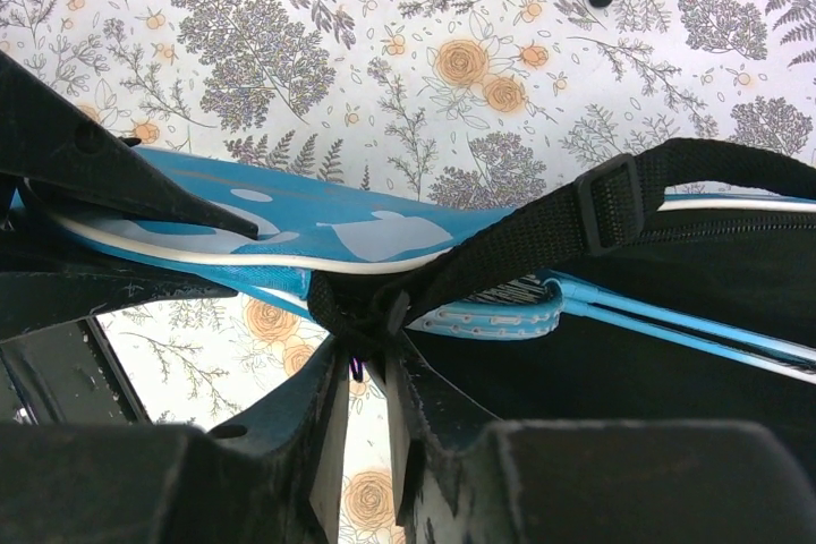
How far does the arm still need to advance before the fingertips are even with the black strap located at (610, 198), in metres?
Approximately 0.008m.
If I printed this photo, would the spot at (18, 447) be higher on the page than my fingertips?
No.
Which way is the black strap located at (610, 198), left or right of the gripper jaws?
Right.
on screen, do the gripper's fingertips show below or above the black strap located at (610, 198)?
Below.
